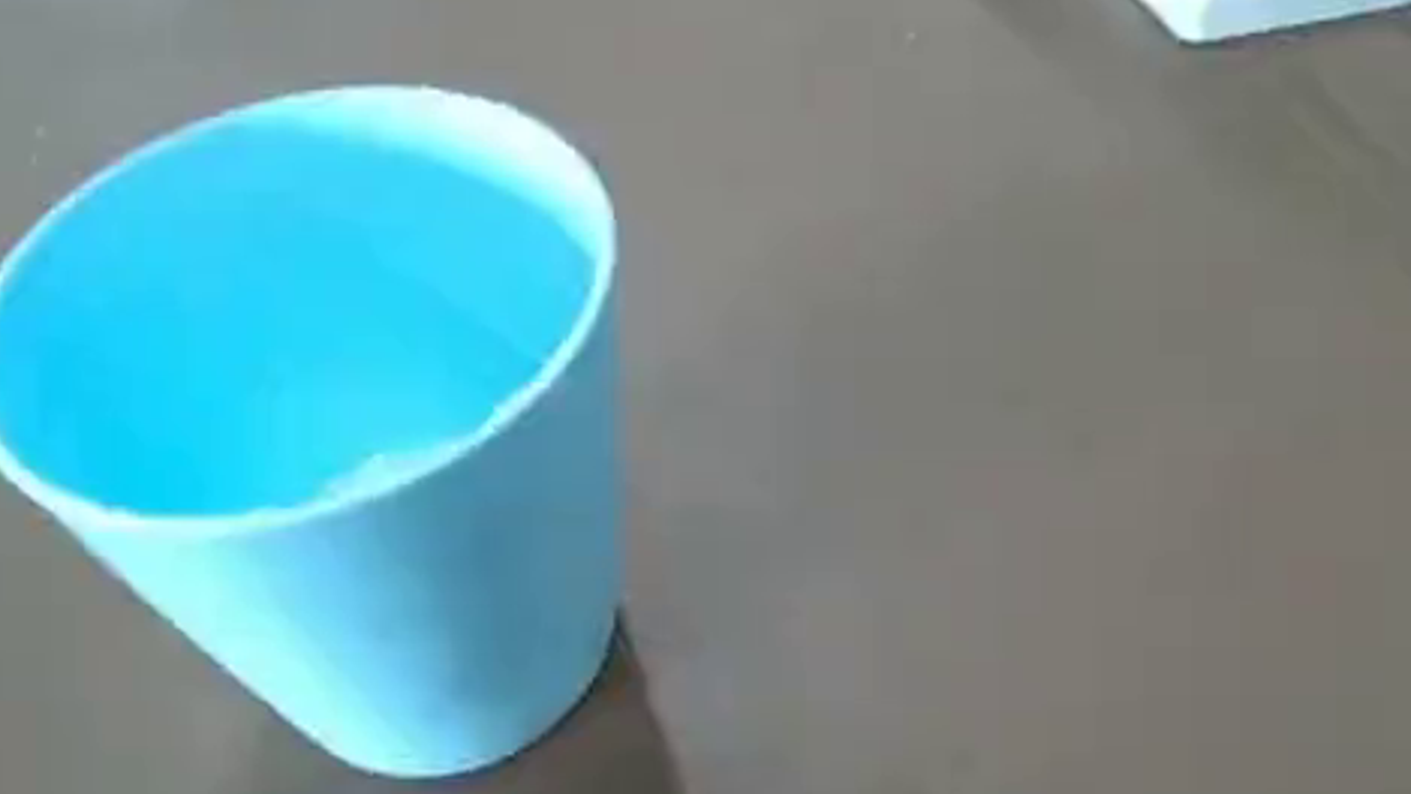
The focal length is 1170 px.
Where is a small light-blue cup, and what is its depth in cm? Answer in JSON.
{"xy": [323, 443], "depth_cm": 19.7}
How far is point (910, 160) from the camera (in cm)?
28.1
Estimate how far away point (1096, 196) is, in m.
0.269
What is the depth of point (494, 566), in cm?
13.9
